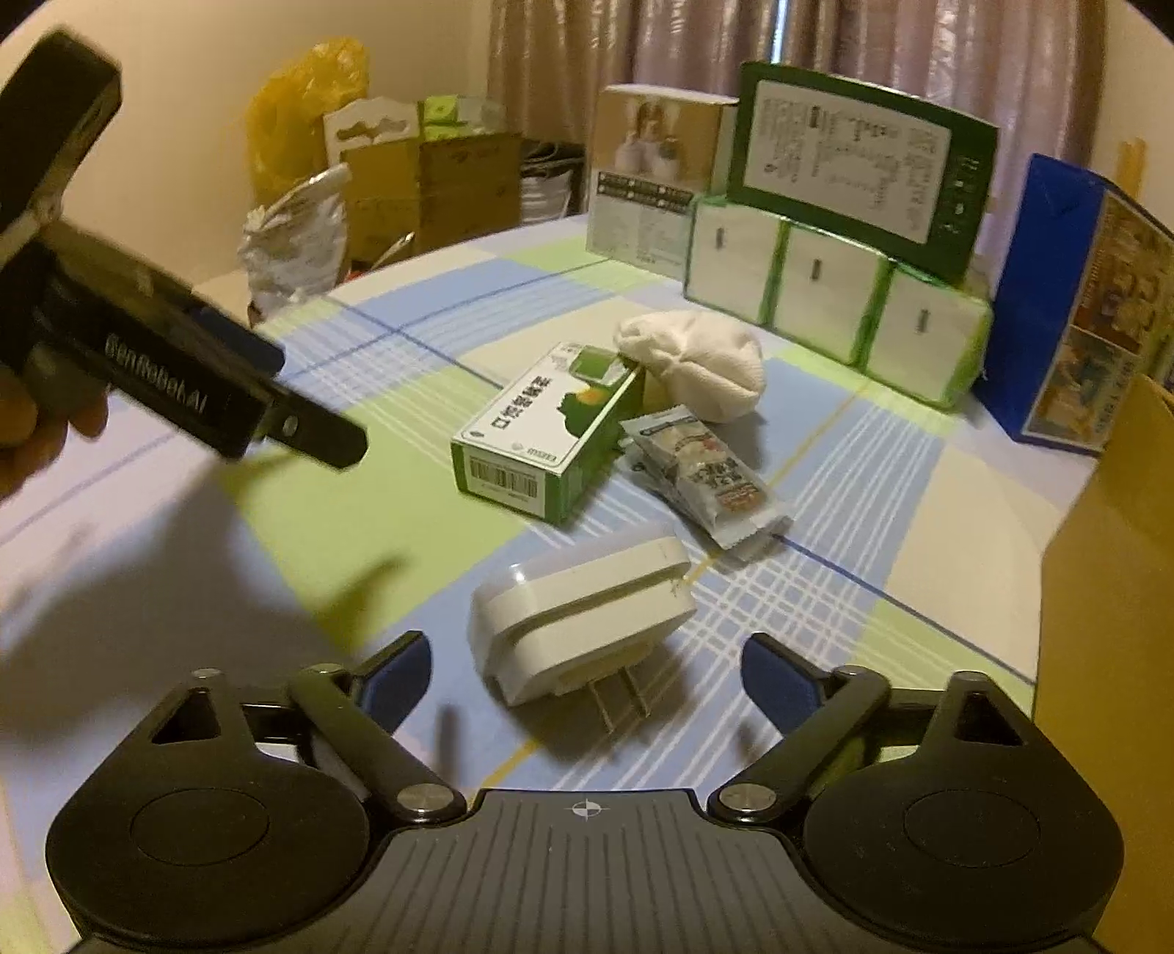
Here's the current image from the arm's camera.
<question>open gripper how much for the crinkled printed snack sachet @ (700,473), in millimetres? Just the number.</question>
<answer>38</answer>
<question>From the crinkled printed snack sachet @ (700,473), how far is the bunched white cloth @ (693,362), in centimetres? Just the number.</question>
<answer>6.4</answer>
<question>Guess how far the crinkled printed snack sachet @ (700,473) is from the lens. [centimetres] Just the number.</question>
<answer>24.2</answer>
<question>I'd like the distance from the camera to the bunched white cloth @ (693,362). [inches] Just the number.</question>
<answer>10.6</answer>
